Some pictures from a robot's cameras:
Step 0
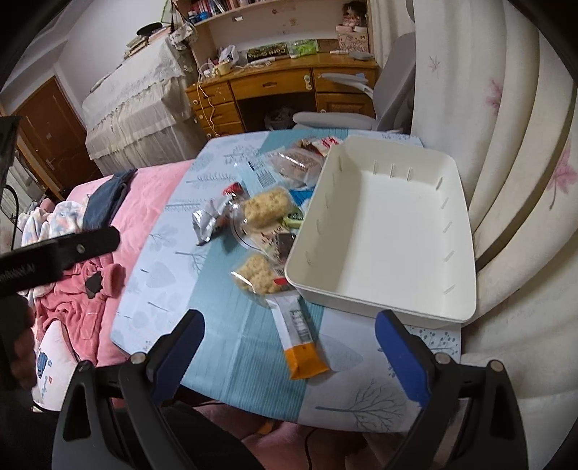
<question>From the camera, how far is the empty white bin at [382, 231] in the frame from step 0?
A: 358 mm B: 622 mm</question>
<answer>A: 358 mm</answer>
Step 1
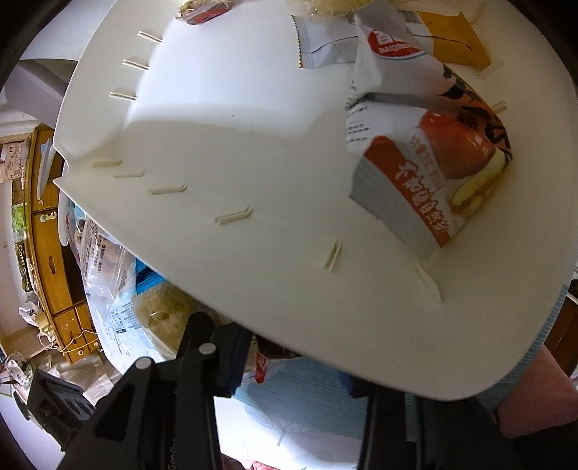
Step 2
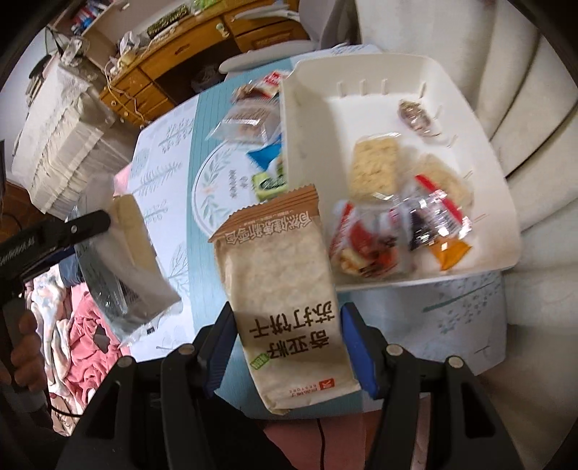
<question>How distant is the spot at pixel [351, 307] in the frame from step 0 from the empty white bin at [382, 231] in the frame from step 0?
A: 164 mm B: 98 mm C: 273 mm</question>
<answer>A: 164 mm</answer>
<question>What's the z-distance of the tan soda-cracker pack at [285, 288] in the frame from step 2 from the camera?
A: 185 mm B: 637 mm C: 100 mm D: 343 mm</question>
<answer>C: 100 mm</answer>
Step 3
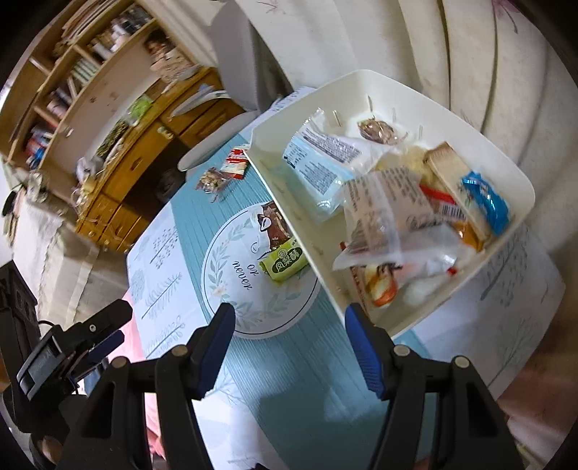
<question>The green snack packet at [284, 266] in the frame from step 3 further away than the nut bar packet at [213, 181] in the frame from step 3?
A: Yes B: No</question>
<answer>B: No</answer>
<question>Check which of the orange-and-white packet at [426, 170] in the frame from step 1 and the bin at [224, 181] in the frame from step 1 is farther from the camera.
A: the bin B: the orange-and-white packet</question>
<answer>A: the bin</answer>
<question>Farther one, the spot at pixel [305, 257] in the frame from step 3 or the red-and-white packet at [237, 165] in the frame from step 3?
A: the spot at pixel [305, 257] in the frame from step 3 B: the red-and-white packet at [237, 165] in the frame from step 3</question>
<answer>B: the red-and-white packet at [237, 165] in the frame from step 3</answer>
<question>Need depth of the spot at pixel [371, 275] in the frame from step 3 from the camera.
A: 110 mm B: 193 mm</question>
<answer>B: 193 mm</answer>
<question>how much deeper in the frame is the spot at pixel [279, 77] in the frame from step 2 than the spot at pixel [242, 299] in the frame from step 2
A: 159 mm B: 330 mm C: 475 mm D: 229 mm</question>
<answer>D: 229 mm</answer>
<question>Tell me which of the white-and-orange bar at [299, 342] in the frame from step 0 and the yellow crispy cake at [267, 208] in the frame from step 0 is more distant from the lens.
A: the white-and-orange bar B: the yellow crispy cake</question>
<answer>B: the yellow crispy cake</answer>
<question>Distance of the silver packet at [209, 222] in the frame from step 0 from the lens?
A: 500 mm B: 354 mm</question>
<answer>B: 354 mm</answer>
